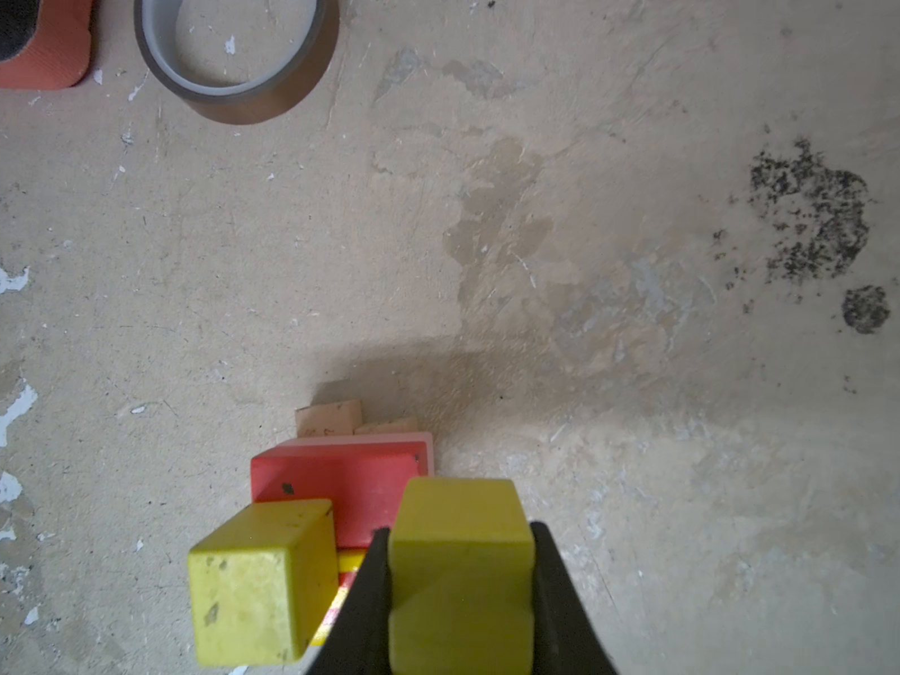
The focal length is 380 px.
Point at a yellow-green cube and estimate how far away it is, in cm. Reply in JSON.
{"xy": [460, 544], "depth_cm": 7.7}
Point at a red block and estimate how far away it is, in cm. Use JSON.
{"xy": [347, 469], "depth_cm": 12.9}
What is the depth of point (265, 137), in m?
0.18
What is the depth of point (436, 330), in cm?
17.2
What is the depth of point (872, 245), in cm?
15.8
